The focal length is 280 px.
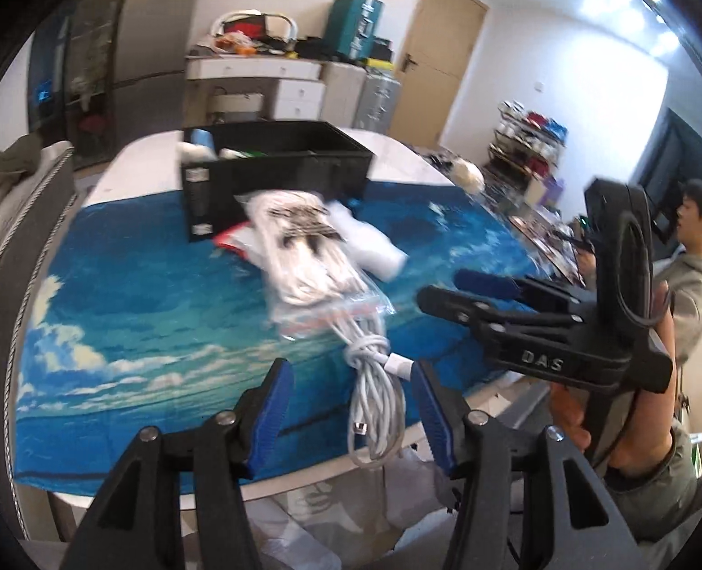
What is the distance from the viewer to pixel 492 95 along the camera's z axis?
2.189m

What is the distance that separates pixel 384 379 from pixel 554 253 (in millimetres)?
895

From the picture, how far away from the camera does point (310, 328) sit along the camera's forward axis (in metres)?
0.155

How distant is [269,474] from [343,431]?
4.7cm

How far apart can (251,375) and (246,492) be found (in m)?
0.067

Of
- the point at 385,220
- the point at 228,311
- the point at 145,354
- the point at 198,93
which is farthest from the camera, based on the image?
the point at 198,93

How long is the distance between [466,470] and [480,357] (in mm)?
146

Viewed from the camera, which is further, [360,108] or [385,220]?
[360,108]

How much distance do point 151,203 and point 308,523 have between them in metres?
0.500

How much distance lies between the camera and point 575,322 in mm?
113

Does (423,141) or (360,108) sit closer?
(360,108)

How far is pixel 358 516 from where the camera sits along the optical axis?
0.340 meters

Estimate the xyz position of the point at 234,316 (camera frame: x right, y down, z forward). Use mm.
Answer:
(-75, 20, 167)

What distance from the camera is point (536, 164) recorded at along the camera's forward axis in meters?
1.826

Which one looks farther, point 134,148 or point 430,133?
point 430,133

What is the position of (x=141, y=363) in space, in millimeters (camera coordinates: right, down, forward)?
(-126, 46, 126)

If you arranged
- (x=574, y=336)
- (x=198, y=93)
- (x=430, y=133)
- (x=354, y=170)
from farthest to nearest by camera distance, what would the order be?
1. (x=430, y=133)
2. (x=198, y=93)
3. (x=354, y=170)
4. (x=574, y=336)

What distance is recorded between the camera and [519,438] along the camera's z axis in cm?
6.4

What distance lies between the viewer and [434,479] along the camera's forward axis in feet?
1.077

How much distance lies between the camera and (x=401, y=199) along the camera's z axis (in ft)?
1.073

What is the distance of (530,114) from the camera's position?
1720 millimetres

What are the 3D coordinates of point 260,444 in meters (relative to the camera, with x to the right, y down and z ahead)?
(-0.027, 0.047, 0.069)

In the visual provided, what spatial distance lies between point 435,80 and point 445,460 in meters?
3.339
